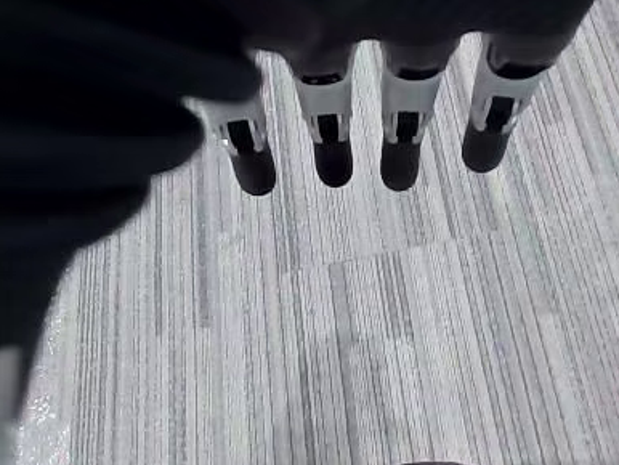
> What's the camera's distance to pixel column 77, row 359? Answer in a sentence.
The camera is 667 mm from pixel column 77, row 359.
> In this image, which is closer: pixel column 342, row 42 or pixel column 263, row 252? Answer in a sentence.
Pixel column 342, row 42 is closer to the camera.
> Need depth of pixel column 465, row 212 from the camera. Tell me briefly.
624 mm from the camera.
